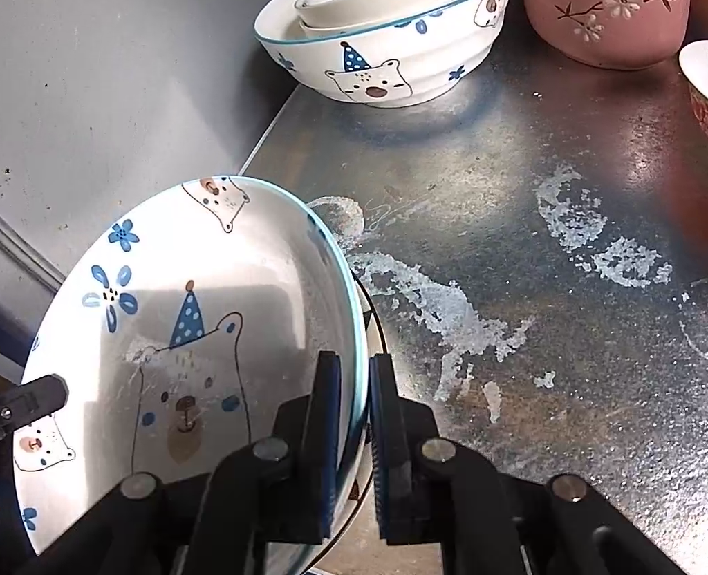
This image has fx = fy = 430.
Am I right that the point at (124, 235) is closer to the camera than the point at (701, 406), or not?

No

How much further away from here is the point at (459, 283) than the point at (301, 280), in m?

0.051

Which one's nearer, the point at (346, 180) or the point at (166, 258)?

point at (166, 258)

